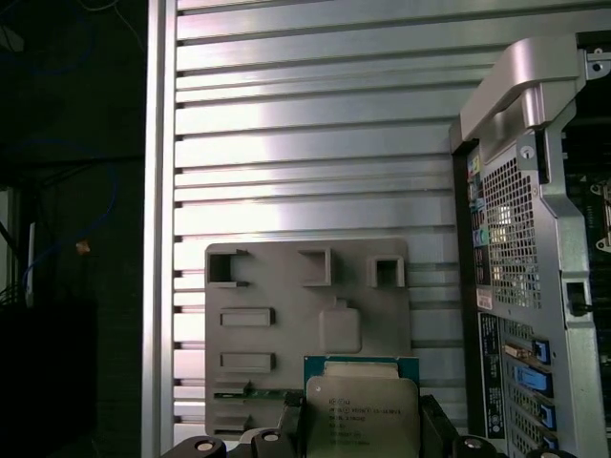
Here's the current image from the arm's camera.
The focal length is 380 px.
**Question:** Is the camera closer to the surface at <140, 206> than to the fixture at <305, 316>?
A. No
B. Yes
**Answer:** A

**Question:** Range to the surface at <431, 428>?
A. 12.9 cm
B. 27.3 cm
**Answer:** A

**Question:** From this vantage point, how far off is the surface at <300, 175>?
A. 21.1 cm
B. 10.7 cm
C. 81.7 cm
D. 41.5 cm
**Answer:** D

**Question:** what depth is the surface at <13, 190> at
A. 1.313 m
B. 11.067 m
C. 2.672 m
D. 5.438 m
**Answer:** A

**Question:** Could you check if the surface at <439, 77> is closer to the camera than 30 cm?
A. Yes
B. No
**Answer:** B

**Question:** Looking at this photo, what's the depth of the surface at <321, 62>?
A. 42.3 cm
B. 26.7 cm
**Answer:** A

